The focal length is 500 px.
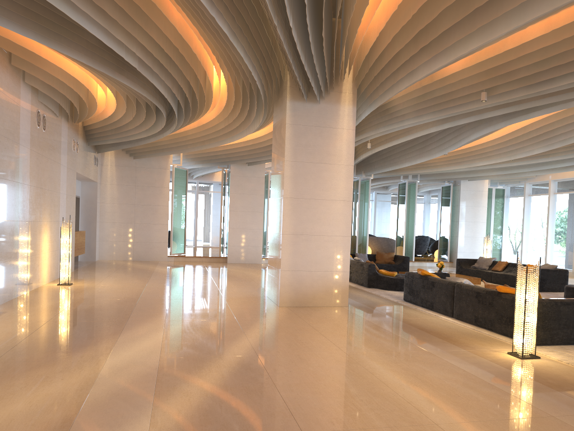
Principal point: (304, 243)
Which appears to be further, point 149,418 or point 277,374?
point 277,374

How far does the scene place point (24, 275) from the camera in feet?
29.2

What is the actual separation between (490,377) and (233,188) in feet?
46.2

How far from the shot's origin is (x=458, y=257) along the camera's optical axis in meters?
20.1

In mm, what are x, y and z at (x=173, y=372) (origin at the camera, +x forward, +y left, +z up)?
(4579, 1204, -1179)

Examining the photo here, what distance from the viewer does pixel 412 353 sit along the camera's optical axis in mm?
5646

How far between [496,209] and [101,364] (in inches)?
758

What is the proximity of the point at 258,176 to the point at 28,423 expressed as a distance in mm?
15111

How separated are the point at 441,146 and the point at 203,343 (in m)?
9.65

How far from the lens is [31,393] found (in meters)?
3.88

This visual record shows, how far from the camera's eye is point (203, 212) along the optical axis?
25.1 m

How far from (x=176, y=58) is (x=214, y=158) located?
33.3ft

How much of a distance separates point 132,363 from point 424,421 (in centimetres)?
279

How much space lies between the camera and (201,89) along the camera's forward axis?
11.3 meters

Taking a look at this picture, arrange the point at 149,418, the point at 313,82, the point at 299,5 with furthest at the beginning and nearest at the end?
the point at 313,82 > the point at 299,5 > the point at 149,418

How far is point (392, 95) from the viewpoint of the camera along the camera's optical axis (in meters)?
7.86

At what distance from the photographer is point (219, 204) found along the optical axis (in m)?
25.3

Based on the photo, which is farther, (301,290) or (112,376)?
(301,290)

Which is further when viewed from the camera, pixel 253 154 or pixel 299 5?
pixel 253 154

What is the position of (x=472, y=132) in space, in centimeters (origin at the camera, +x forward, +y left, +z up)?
(1091, -370, 246)

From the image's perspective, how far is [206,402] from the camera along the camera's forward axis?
383cm

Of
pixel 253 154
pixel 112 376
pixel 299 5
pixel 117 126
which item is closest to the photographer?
pixel 112 376

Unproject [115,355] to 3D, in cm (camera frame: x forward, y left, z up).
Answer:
(507, 193, -113)
